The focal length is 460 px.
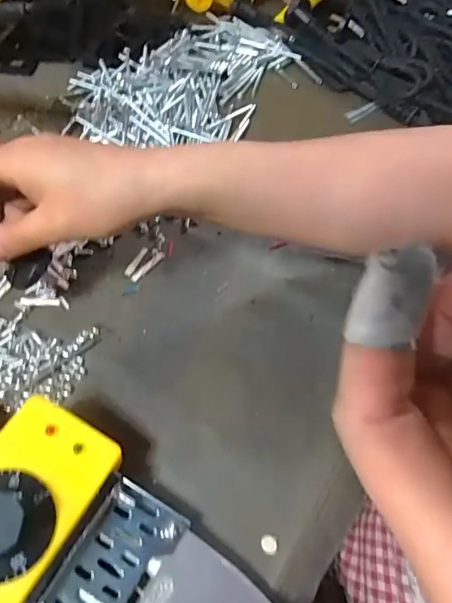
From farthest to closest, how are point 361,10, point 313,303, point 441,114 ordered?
point 361,10 → point 441,114 → point 313,303

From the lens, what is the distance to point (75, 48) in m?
0.496

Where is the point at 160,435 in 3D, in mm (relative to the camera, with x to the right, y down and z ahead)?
(-42, 85, 287)

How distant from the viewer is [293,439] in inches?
11.19

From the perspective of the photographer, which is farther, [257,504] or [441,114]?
[441,114]

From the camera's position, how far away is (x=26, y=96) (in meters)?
0.462

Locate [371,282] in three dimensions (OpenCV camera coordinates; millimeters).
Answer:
(32, -4, 104)

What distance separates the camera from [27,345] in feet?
1.028

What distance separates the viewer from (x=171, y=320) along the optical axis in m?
0.336

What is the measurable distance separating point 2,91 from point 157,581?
46.3cm

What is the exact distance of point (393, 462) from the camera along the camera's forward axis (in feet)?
0.327

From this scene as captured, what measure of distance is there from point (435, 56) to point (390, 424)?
1.619 feet

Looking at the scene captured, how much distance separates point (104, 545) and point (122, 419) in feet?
0.253

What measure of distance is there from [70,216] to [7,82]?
322 mm

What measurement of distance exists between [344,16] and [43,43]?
326 mm

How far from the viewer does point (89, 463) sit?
9.37 inches

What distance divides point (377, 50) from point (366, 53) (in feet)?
0.035

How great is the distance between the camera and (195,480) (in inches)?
10.82

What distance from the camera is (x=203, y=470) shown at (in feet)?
0.908

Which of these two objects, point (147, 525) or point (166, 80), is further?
point (166, 80)

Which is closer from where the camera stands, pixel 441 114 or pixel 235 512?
pixel 235 512

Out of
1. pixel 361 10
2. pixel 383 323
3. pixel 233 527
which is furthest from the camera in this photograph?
pixel 361 10

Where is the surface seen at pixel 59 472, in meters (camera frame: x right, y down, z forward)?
(-0.086, 0.088, 0.233)
